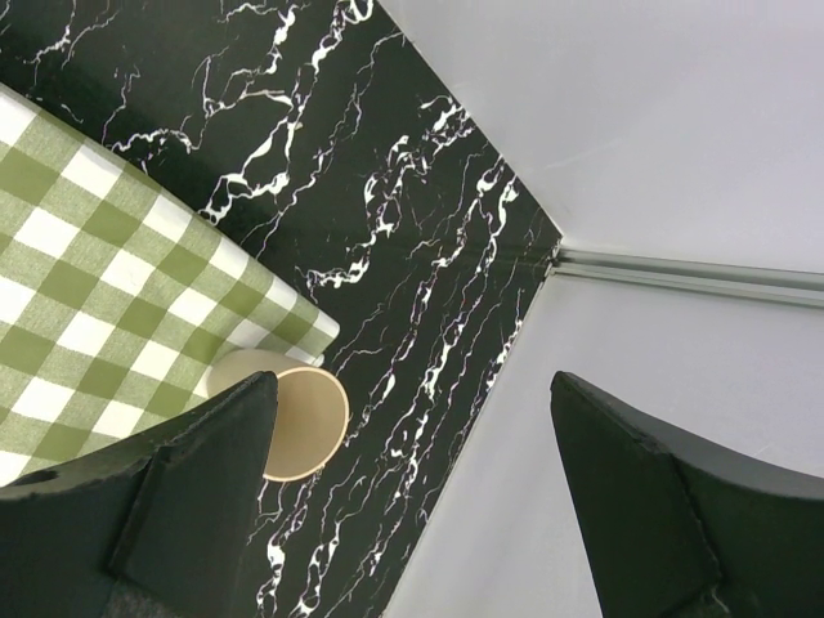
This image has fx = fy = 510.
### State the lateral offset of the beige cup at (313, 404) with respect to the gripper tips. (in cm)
Roughly 7.4 cm left.

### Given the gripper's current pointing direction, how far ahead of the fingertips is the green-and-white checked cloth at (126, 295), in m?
Looks like 0.148 m.

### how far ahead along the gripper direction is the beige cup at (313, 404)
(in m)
The beige cup at (313, 404): 0.107 m.

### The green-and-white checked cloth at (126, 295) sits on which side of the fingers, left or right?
I'd say left.

